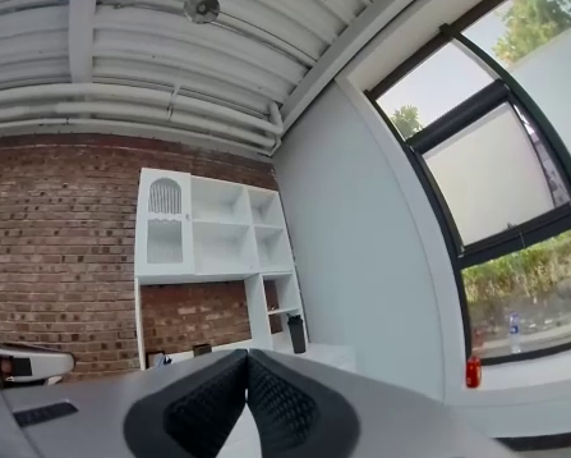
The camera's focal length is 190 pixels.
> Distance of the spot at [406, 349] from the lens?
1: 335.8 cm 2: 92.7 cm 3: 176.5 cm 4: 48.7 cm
2: 92.7 cm
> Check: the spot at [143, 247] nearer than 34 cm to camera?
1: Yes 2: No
2: No
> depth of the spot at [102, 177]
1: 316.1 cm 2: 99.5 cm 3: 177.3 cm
2: 99.5 cm
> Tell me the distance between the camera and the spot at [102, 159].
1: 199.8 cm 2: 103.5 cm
2: 103.5 cm
